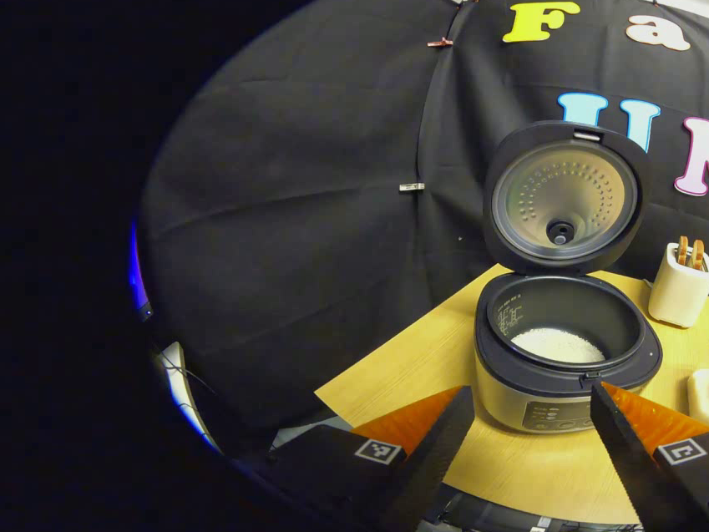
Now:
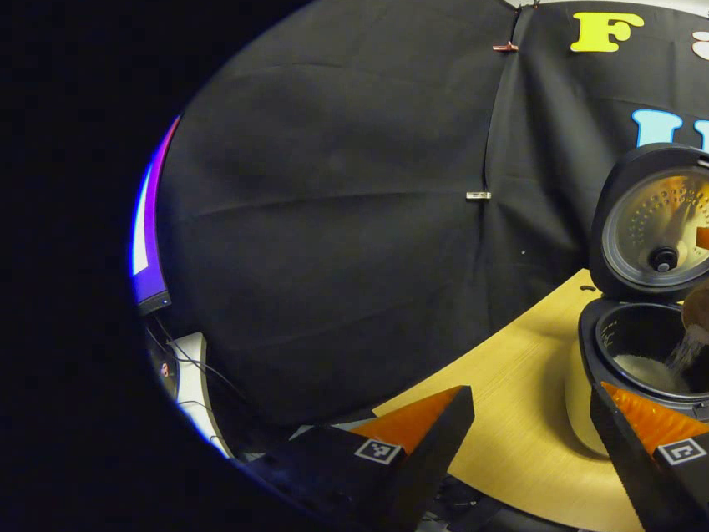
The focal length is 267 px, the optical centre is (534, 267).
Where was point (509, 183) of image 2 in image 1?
[442, 173]
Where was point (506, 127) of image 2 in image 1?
[437, 119]
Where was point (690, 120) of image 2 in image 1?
[616, 100]
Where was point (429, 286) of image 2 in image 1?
[371, 279]
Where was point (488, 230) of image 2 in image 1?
[424, 220]
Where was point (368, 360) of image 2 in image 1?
[323, 355]
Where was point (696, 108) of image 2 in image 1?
[623, 89]
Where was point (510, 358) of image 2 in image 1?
[435, 338]
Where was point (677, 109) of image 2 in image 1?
[604, 91]
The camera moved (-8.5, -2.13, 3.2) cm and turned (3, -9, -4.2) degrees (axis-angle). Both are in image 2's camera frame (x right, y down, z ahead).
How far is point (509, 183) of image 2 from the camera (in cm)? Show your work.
Match in image 1: (442, 173)
Lens distortion: too large to triangulate
Depth by eye ≈ 96.3 cm
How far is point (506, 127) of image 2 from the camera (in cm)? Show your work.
Match in image 1: (437, 119)
Lens distortion: too large to triangulate
Depth by eye ≈ 88.9 cm
